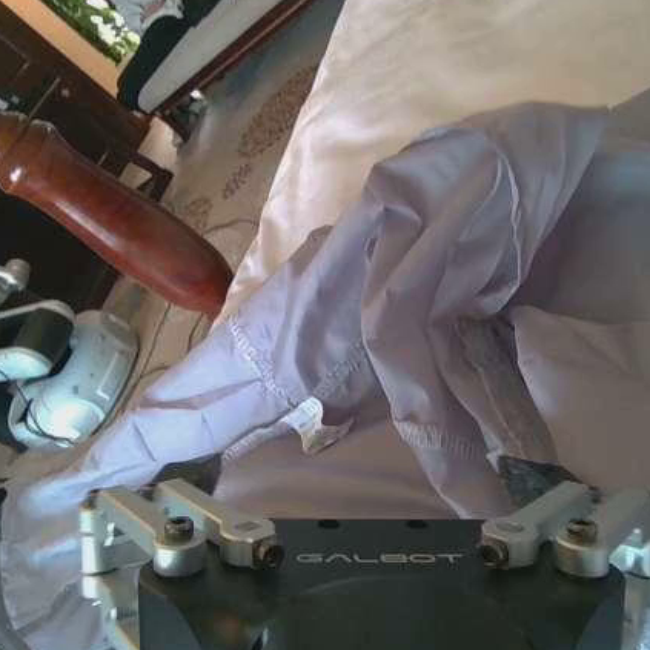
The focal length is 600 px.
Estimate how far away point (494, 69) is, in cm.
46.8
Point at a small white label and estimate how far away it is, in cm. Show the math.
Location: (303, 417)
Edges: (303, 401), (333, 442)
Size in the image = sqrt((333 - 303)**2 + (442 - 401)**2) = 51 px
Physical size ~ 2.7 cm
Distance = focal length * physical size / size in the image = 600 * 2.7 / 51 = 31.8 cm
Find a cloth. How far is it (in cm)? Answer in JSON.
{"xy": [440, 40], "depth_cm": 54.9}
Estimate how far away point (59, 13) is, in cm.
479.3
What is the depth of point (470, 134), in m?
0.259
